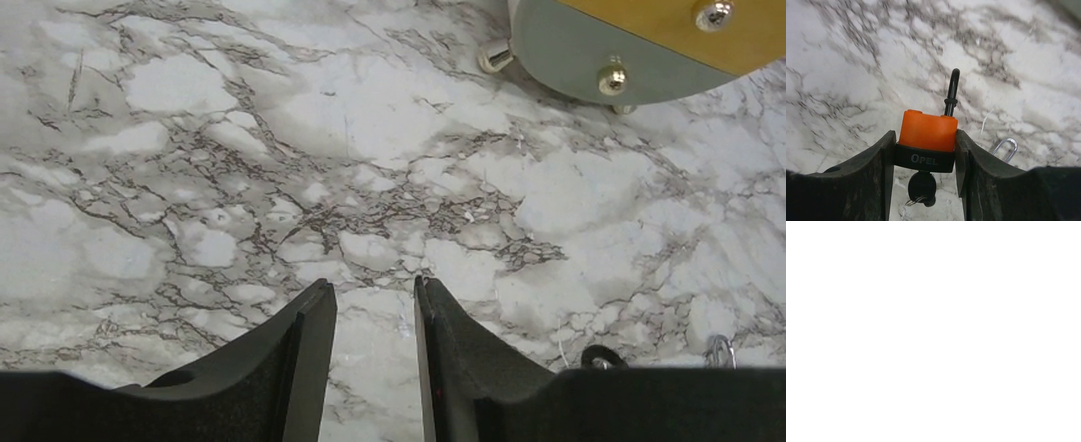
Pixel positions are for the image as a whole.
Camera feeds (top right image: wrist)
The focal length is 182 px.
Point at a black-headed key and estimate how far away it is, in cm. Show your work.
Position in the image: (922, 186)
Edge pixels: (907, 187), (935, 189)
Apparent size = √((935 − 907)² + (189 − 187)²) = 28 px
Physical size ≈ 2.2 cm
Depth = focal length × physical size ÷ apparent size = 182 × 2.2 ÷ 28 = 14.3 cm
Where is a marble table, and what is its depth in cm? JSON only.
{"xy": [855, 69], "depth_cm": 24.5}
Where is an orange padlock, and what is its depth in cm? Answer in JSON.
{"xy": [926, 130], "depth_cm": 13.2}
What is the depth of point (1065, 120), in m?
0.254
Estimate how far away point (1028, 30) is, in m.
0.275
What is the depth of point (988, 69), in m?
0.259
